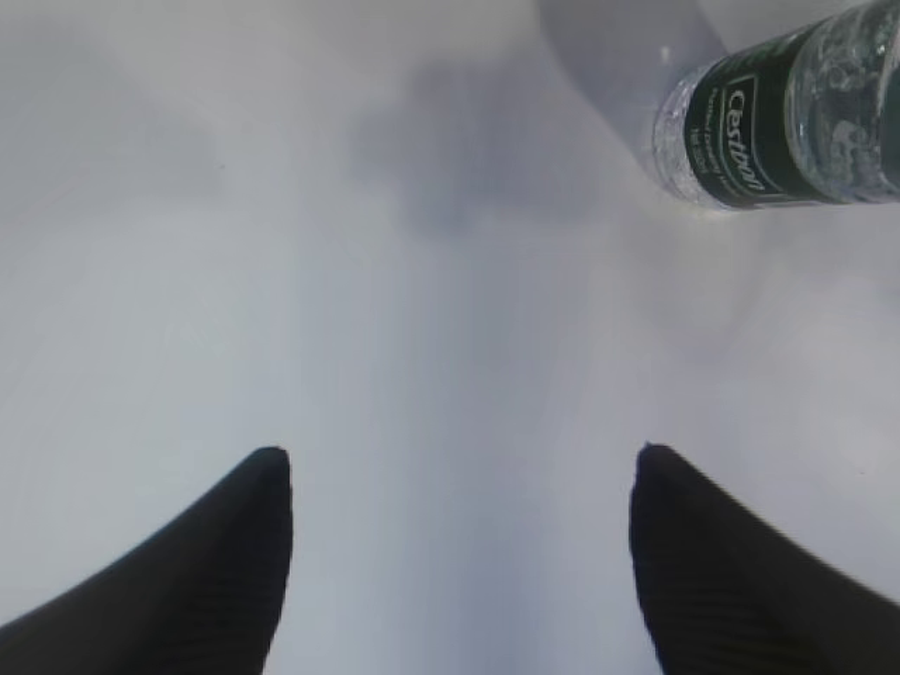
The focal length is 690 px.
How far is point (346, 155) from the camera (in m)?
0.258
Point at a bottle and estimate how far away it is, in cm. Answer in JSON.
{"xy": [789, 123], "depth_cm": 21.2}
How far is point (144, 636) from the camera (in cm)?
6.8
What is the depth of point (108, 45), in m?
0.235
